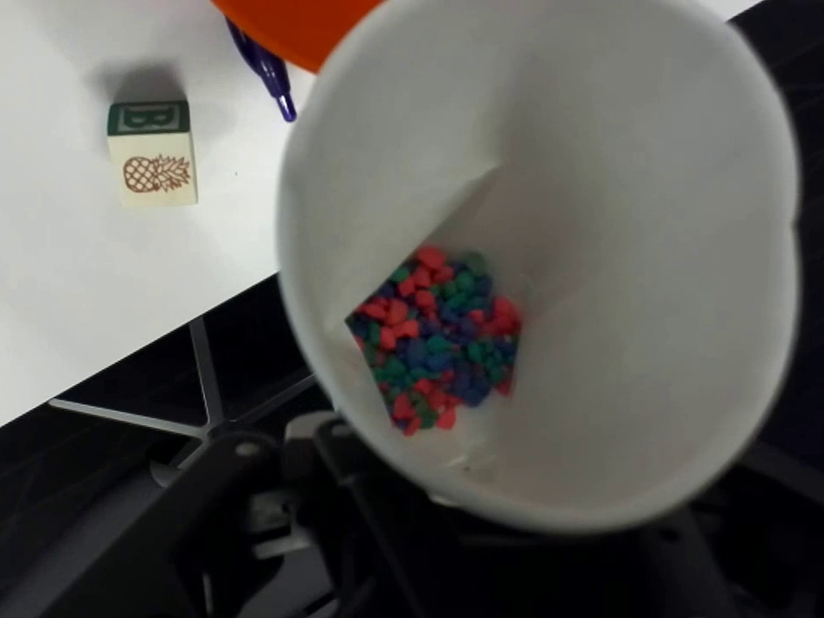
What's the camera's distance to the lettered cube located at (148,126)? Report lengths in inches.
Maybe 9.2 inches.
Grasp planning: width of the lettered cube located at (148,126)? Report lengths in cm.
Just about 3.0 centimetres.
